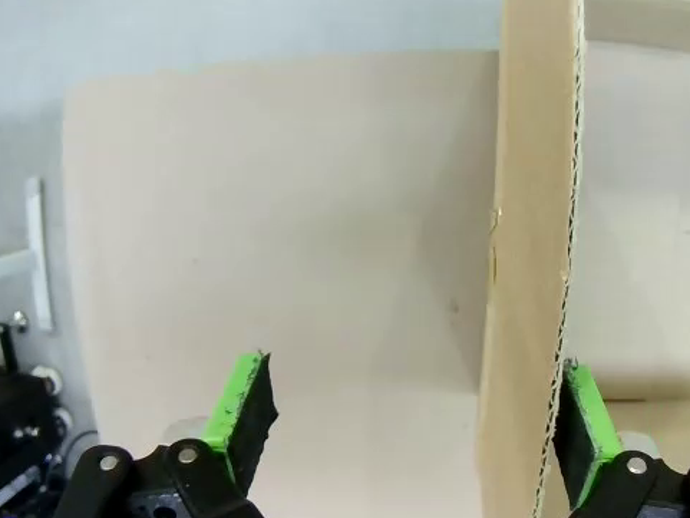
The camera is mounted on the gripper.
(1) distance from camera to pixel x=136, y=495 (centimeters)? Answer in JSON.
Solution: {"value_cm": 9.2}
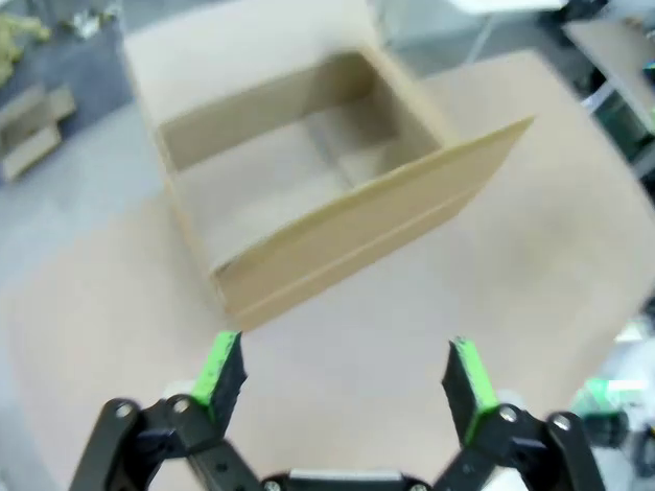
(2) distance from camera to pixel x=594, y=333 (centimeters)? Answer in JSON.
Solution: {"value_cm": 51.3}
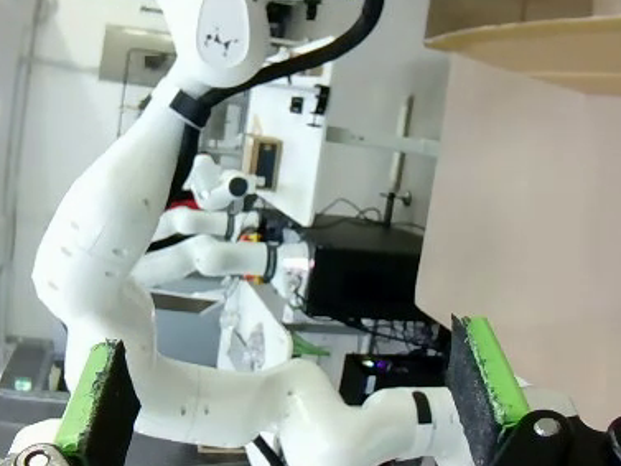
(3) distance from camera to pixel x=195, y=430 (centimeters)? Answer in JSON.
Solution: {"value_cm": 75.1}
